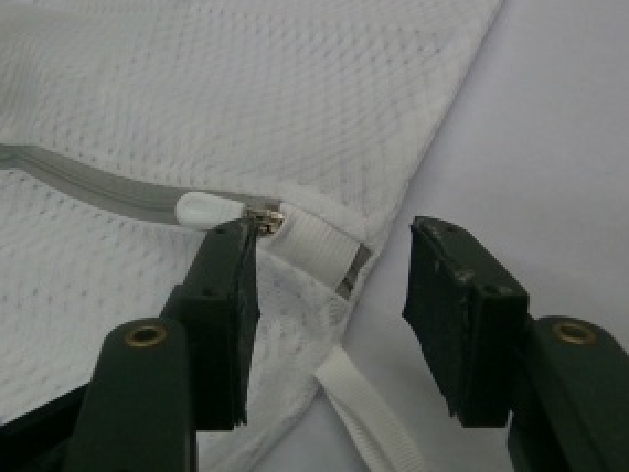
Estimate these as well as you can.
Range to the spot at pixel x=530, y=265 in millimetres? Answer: ~134mm
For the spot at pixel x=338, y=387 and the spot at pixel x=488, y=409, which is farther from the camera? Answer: the spot at pixel x=338, y=387
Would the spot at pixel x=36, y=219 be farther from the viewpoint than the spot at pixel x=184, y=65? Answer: no
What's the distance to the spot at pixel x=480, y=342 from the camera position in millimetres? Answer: ~76mm
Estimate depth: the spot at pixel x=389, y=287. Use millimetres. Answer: ~141mm
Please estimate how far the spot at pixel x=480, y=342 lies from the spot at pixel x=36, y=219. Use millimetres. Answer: ~175mm
